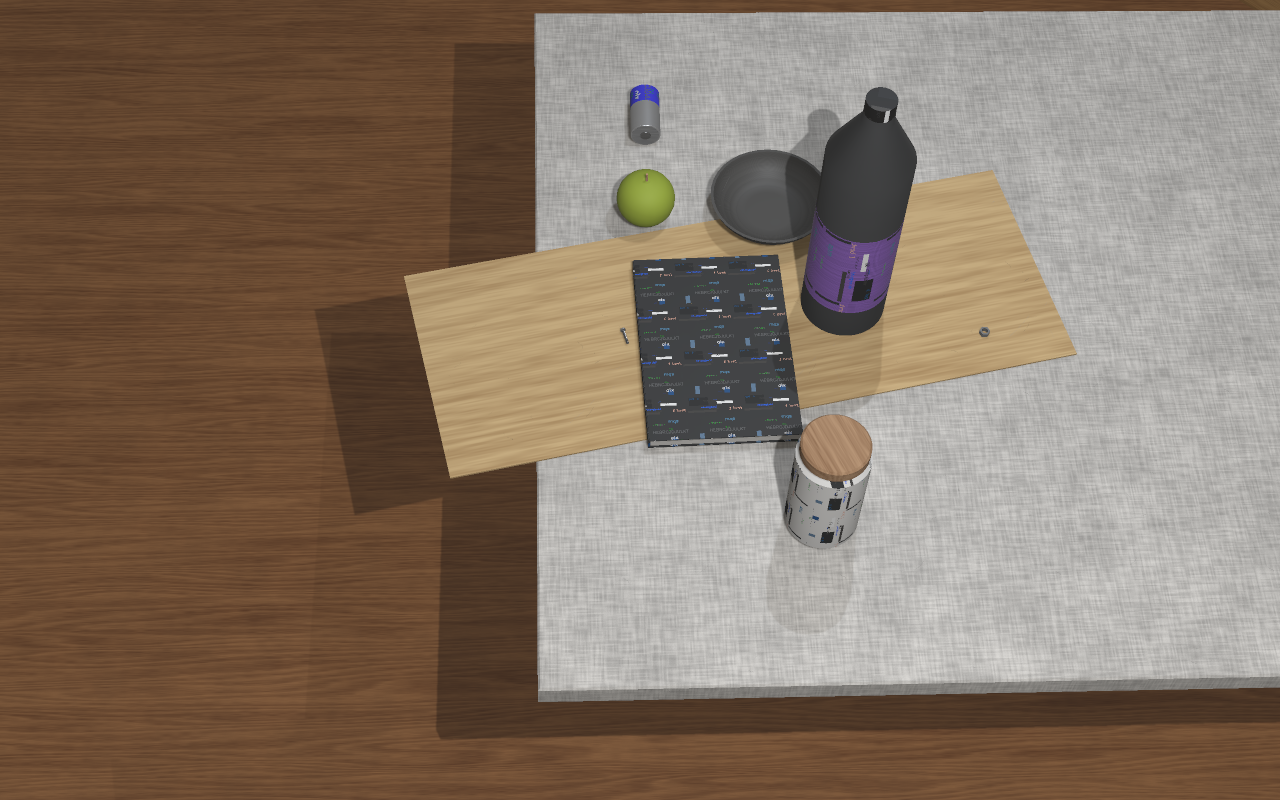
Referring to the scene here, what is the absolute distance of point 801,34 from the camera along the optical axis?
86.84 inches

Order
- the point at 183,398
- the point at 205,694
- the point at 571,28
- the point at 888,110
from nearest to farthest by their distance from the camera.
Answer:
the point at 888,110
the point at 571,28
the point at 205,694
the point at 183,398

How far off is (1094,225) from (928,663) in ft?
1.883

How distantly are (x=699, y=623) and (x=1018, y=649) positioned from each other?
300 millimetres

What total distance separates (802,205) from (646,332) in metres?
0.247

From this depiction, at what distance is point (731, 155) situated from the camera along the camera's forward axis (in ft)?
6.889

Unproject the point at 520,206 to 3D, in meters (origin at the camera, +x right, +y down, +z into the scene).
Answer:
(-0.196, -0.317, 3.093)

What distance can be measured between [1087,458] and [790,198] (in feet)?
1.416

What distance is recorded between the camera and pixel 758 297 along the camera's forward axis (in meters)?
1.973

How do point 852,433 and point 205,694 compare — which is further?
point 205,694

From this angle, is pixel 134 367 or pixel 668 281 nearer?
pixel 668 281

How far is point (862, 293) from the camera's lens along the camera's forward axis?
190.6 cm

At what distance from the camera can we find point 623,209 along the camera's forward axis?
6.587 feet

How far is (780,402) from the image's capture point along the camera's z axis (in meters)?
1.901

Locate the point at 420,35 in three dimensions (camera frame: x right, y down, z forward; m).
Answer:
(-0.383, -0.636, 3.299)

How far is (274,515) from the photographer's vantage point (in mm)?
2759

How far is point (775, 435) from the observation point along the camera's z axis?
1880mm
